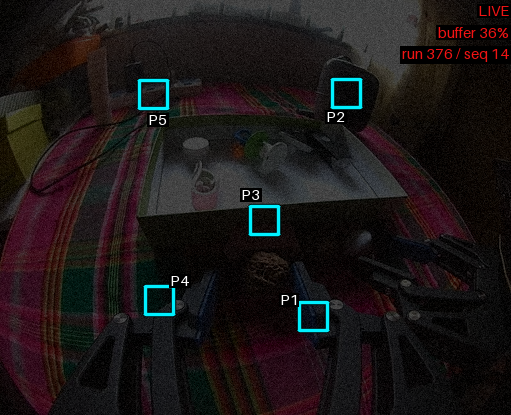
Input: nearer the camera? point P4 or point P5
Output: Point P4.
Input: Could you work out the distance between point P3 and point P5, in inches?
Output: 14.7 inches.
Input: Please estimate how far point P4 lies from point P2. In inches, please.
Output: 14.5 inches.
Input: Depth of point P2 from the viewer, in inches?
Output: 10.1 inches.
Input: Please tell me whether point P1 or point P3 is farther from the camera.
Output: Point P3.
